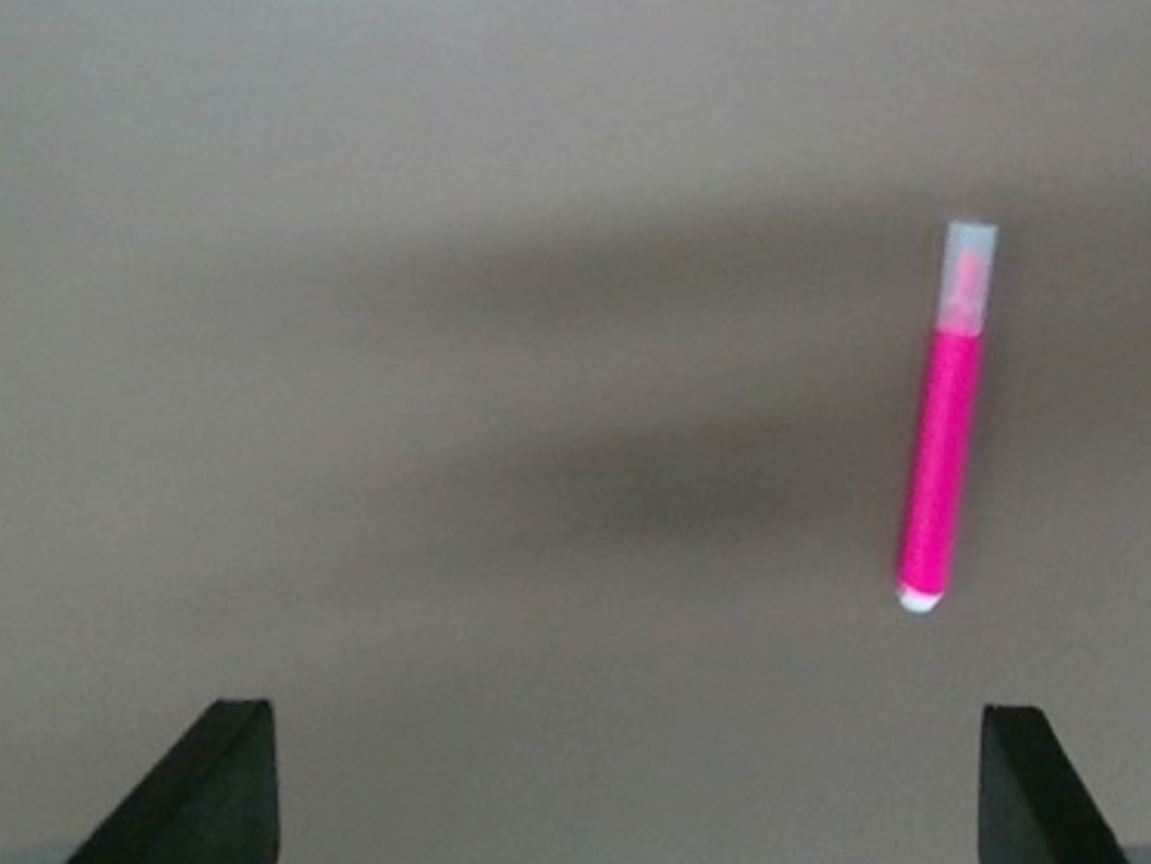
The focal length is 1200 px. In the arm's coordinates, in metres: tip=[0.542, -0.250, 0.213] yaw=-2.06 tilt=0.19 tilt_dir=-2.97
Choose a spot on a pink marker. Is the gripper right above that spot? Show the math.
Pink marker: pixel (967, 242)
Where the gripper would land: (592, 313)
Gap right in the image: about 0.120 m
Gap up in the image: about 0.019 m
Image right, in the arm's axes = (cos(yaw), sin(yaw)) = (cos(-2.06), sin(-2.06)) = (-0.470, -0.883)
Image up, in the arm's axes = (-sin(yaw), cos(yaw)) = (0.883, -0.470)
Move = gap right * image right + gap up * image up = 0.120 * (-0.470, -0.883) + 0.019 * (0.883, -0.470) = (-0.040, -0.115) m
New position = tip + move = (0.542, -0.250) + (-0.040, -0.115) = (0.502, -0.365) m
Length of the move = sqrt((-0.040)^2 + (-0.115)^2) = 0.122 m
Lined up (within 0.02 m)? 0.122 >= 0.02, so no
